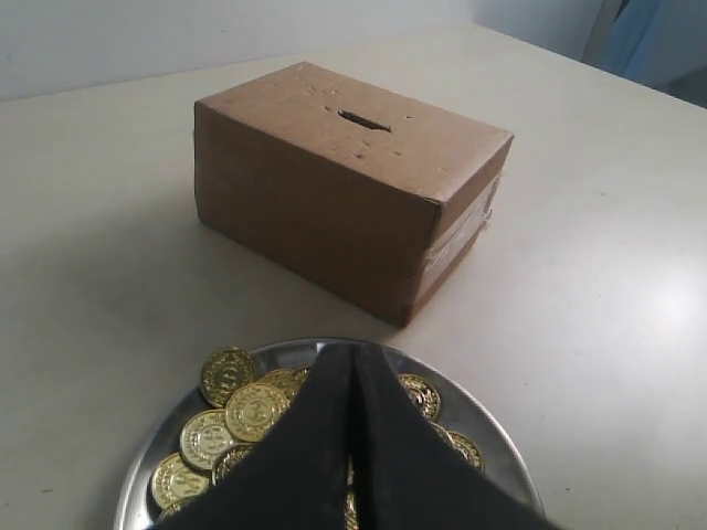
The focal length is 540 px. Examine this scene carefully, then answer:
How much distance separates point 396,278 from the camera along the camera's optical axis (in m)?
0.355

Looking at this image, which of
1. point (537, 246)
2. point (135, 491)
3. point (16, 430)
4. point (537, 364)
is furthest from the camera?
point (537, 246)

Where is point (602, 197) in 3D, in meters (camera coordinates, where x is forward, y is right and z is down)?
(0.561, 0.257, -0.045)

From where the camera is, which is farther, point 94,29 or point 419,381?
point 94,29

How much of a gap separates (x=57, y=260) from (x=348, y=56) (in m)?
0.556

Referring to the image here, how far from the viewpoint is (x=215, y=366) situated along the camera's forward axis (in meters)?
0.309

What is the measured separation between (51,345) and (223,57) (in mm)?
501

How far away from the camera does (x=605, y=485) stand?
0.301 meters

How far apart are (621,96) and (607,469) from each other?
0.656m

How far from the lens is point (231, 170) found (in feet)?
1.286

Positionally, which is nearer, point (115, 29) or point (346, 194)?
point (346, 194)

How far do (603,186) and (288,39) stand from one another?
1.547 feet

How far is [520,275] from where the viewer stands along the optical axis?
44.1 centimetres

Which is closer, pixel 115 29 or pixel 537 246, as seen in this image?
pixel 537 246

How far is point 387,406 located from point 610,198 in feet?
1.780

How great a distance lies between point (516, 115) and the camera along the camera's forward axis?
70.9cm

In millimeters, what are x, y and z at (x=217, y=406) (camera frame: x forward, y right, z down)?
(299, -73, 91)

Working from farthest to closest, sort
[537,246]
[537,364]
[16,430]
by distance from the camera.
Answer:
[537,246]
[537,364]
[16,430]

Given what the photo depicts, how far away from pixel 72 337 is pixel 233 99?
19.0cm

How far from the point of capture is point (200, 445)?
27.9cm

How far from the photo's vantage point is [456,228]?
14.41 inches

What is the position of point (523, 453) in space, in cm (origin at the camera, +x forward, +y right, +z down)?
(31.1, 9.7, 12.1)

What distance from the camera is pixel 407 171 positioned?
0.339 meters
